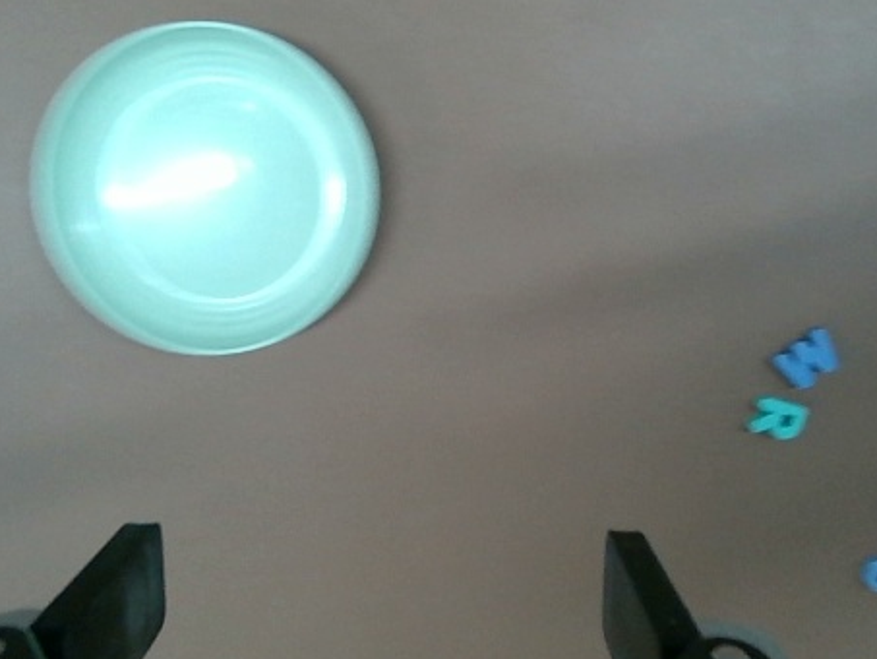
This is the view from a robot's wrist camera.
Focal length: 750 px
the mint green plate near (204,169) lateral position vs fingertips: left: 13.3 centimeters
the mint green plate forward distance from tips along the approach axis: 31.5 centimeters
